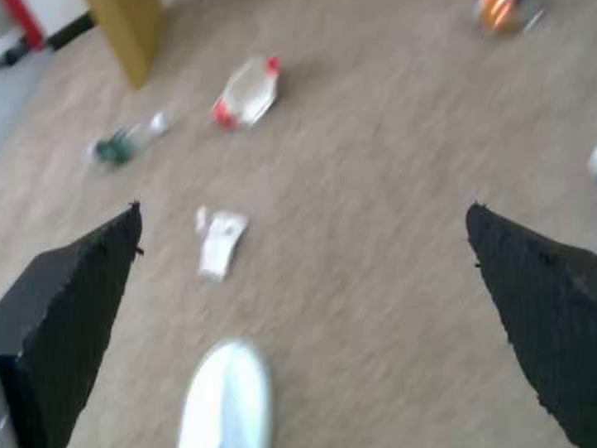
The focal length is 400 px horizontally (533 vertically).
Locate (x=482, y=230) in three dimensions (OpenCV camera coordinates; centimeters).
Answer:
(5.5, 0.1, 12.2)

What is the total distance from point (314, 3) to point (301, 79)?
22.0 cm

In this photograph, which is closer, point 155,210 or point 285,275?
point 285,275

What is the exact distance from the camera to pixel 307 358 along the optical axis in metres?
0.445

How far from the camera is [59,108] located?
1.215 metres

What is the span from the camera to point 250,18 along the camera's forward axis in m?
0.980

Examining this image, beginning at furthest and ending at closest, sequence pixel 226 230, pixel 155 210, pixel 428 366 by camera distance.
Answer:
1. pixel 155 210
2. pixel 226 230
3. pixel 428 366

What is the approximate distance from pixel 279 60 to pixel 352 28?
0.154 m

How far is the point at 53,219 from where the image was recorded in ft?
2.765

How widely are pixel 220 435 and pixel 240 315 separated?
0.134m

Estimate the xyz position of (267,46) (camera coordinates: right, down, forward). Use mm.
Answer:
(-71, -294, 866)

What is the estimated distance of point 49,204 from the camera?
889 millimetres

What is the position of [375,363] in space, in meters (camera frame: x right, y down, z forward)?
(0.079, 0.108, 0.413)

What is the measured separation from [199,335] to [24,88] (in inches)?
58.74

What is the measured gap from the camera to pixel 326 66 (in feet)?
2.412

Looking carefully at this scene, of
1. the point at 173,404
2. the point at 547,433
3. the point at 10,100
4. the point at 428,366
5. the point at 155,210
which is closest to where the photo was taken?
the point at 547,433

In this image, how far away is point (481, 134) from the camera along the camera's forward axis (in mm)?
517

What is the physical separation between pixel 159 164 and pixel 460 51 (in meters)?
0.567

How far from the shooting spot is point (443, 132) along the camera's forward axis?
1.779ft

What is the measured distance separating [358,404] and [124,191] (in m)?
0.598

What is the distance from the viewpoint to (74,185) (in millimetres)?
887

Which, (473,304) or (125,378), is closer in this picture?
(473,304)
